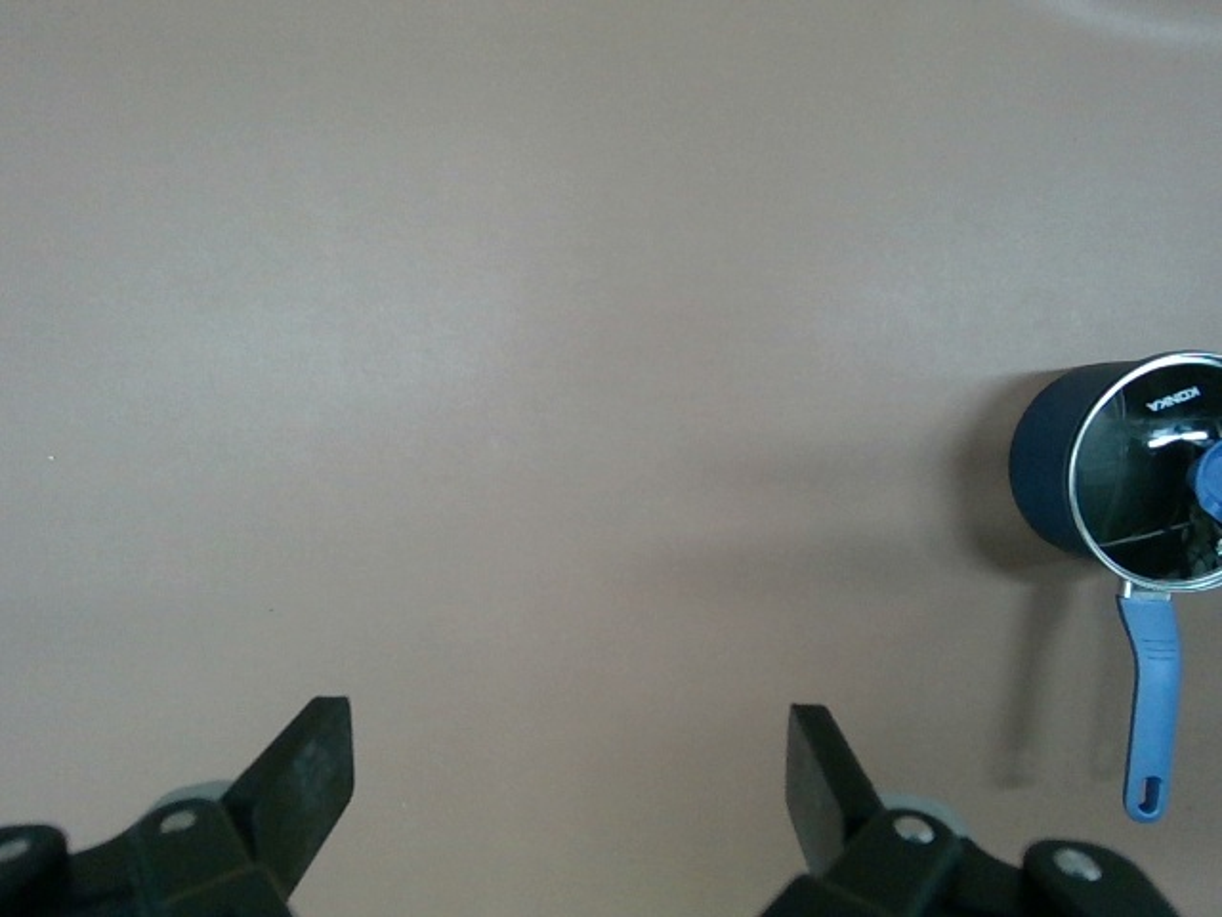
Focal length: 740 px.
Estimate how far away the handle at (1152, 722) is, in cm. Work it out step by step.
Physical size ~ 16.6 cm
Edges: (1147, 592), (1156, 819)
Size in pixels = sqrt((1156 - 1147)**2 + (819 - 592)**2) = 227 px
Distance from the camera = focal length * physical size / size in pixels = 740 * 16.6 / 227 = 54.1 cm
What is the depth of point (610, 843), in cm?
62.8
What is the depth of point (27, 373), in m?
0.575
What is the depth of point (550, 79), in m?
0.566
